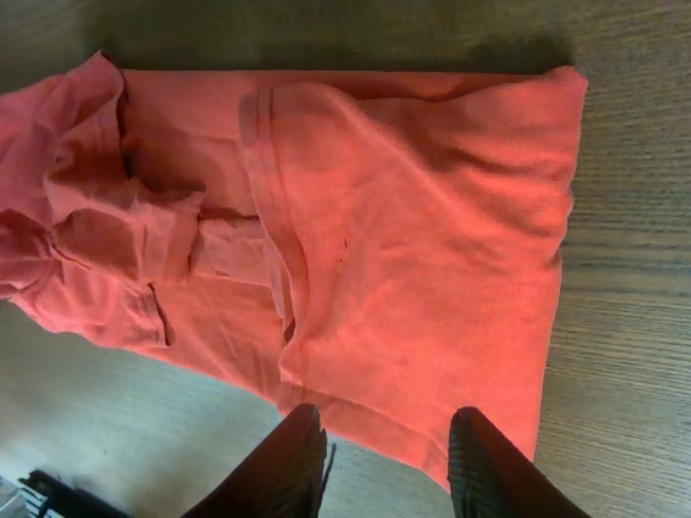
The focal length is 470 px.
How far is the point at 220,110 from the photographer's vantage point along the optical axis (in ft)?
0.912

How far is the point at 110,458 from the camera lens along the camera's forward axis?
52.0cm

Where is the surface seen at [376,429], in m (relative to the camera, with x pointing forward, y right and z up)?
(0.253, 0.017, -0.092)

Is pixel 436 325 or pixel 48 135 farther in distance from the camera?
pixel 48 135

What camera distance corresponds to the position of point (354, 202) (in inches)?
8.31

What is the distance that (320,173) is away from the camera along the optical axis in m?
0.209

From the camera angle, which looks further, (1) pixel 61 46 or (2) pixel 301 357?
(1) pixel 61 46

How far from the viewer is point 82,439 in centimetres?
55.0

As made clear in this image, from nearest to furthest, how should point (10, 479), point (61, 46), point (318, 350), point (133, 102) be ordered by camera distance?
point (318, 350), point (133, 102), point (61, 46), point (10, 479)

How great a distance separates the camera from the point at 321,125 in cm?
20.2

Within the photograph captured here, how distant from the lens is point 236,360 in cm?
32.3

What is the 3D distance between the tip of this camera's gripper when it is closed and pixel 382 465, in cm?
21.6

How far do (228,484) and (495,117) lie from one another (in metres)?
0.146

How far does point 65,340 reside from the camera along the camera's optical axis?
49.9 centimetres

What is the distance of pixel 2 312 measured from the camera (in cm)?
58.0

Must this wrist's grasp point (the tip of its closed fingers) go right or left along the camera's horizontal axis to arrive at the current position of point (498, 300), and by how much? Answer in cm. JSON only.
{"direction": "right", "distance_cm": 5.3}

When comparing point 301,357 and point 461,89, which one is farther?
point 301,357

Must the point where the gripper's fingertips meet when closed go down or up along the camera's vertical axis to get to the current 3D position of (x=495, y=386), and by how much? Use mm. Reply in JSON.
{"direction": "down", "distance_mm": 21}

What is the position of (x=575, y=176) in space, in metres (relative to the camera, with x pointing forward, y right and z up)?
(0.181, 0.093, 0.033)

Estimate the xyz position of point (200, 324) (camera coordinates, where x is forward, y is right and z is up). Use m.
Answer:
(0.342, -0.102, -0.047)

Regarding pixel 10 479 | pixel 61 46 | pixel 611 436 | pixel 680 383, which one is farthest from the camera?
pixel 10 479

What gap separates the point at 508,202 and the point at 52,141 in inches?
12.21

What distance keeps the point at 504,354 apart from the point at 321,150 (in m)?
0.117

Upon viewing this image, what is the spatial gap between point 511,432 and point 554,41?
0.538 feet

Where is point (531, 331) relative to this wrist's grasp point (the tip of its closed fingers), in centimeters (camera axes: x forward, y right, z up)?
(8.7, 6.7, 0.5)

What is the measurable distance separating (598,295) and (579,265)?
1.5cm

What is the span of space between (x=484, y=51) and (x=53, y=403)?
602 millimetres
